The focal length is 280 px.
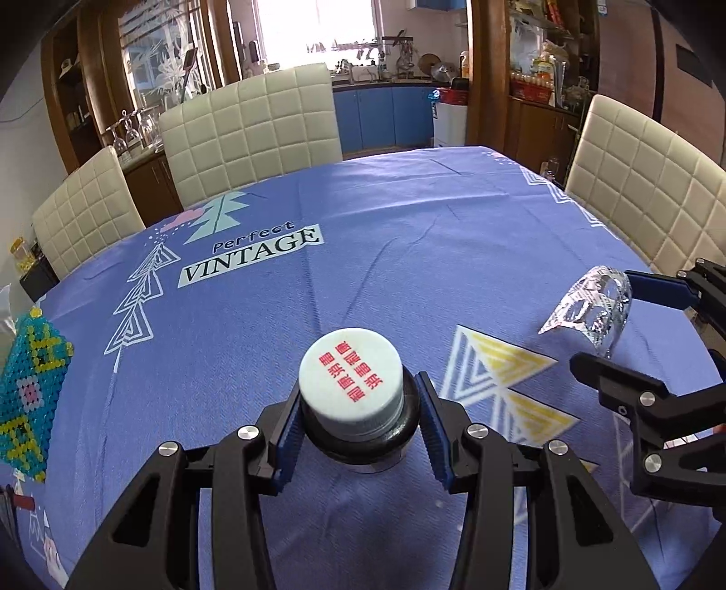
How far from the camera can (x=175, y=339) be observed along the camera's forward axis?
0.21m

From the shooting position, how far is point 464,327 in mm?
188

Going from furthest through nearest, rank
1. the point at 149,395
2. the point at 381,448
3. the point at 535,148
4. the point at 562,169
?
1. the point at 562,169
2. the point at 535,148
3. the point at 149,395
4. the point at 381,448

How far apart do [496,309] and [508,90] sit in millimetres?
1745

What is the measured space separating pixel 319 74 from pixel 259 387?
58.6 centimetres

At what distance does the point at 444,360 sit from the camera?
174mm

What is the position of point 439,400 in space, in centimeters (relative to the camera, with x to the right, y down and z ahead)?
(2.6, 3.2, 8.9)

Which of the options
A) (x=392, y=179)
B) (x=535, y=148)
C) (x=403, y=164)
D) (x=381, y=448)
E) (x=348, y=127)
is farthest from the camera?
(x=348, y=127)

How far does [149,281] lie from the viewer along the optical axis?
0.27 meters

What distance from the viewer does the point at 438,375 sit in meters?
0.17

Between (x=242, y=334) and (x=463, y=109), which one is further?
(x=463, y=109)

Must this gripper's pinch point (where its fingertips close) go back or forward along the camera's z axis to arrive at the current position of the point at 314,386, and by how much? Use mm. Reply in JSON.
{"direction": "back", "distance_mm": 57}

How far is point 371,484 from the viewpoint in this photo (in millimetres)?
128

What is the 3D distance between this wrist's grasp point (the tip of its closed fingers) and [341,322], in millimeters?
78

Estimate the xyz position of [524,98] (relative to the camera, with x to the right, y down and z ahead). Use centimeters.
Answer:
(93.2, -120.9, 105.4)

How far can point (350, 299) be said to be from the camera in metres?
0.22

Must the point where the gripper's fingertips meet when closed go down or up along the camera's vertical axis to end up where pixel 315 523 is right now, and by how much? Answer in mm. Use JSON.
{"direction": "down", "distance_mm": 79}

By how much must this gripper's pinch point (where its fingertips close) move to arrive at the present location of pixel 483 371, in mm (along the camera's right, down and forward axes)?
(78, 6, 35)

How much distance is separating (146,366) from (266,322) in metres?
0.12

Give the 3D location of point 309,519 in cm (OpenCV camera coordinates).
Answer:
(-2.8, 11.3, 11.6)

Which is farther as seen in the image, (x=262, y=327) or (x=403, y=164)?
(x=403, y=164)

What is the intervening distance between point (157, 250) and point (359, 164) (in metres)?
0.34

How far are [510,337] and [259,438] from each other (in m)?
0.17

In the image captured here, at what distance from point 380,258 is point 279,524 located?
0.713 feet

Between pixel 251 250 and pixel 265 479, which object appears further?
pixel 251 250

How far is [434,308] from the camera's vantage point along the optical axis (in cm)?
20.3

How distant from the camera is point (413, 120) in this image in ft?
8.12
